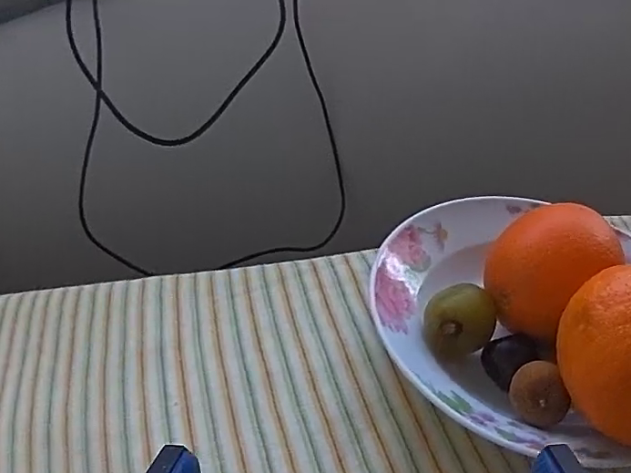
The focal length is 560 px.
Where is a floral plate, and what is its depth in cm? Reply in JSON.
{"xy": [440, 249], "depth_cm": 29.5}
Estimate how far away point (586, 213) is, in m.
0.25
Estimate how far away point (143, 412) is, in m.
0.23
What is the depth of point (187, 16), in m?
0.37
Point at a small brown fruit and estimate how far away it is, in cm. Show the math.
Location: (536, 393)
Opposite edges: (526, 363), (550, 426)
Apparent size = √((550 − 526)² + (426 − 363)²) = 67 px
Actual size ≈ 2.8 cm
Depth = focal length × actual size ÷ apparent size = 560 × 2.8 ÷ 67 = 23.4 cm
